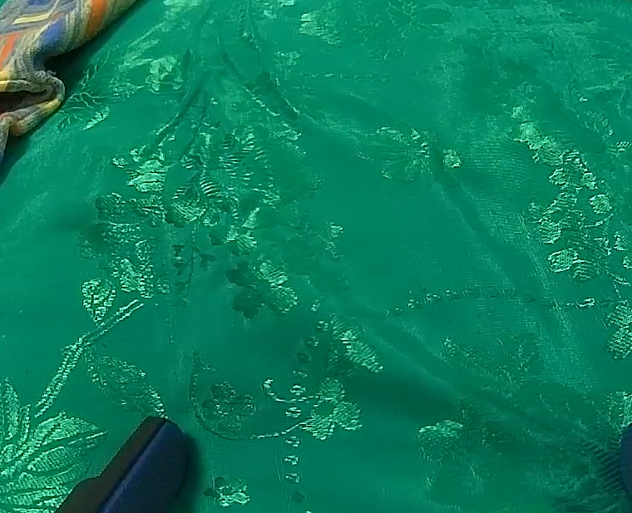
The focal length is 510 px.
Quick sanity check: the spot at (427, 128) more than 5 in out from the camera?
Answer:
yep
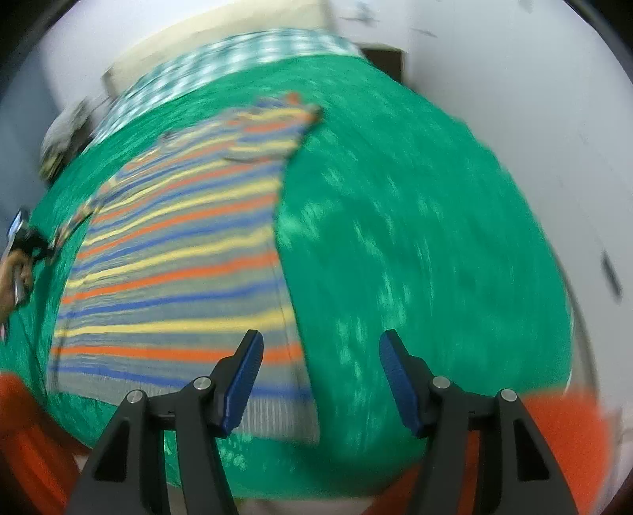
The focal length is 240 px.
Quick sanity check: the spot at (504, 311) more than 12 in out from the camera?
Answer:
nope
